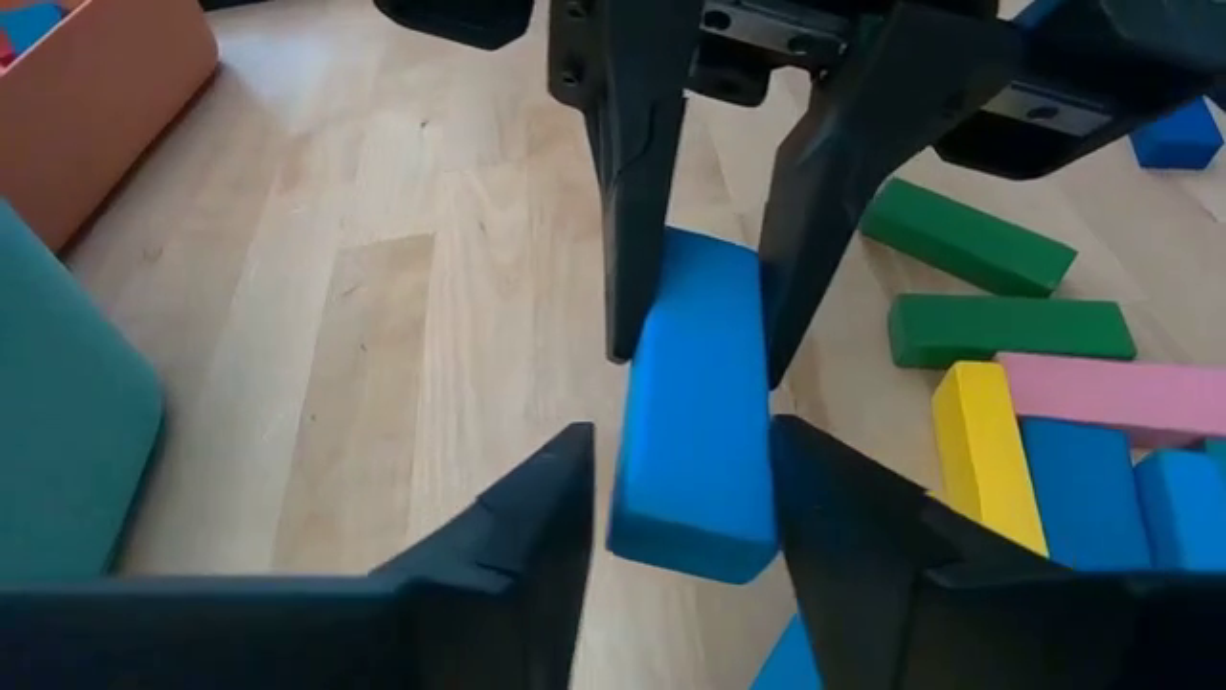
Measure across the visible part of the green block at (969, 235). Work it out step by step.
Real span ≈ 2.8 cm
Endpoints: (953, 274), (980, 211)
Span in the image = sqrt((980 - 953)^2 + (274 - 211)^2) = 69 px
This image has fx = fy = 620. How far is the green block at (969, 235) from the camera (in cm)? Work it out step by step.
Distance from the camera = focal length * real span / span in the image = 620 * 2.8 / 69 = 25.2 cm
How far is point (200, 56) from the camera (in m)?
0.384
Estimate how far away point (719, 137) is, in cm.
31.2
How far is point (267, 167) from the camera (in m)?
0.341
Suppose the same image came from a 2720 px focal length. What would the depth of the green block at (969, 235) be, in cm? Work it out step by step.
Distance from the camera = focal length * real span / span in the image = 2720 * 2.8 / 69 = 110.4 cm
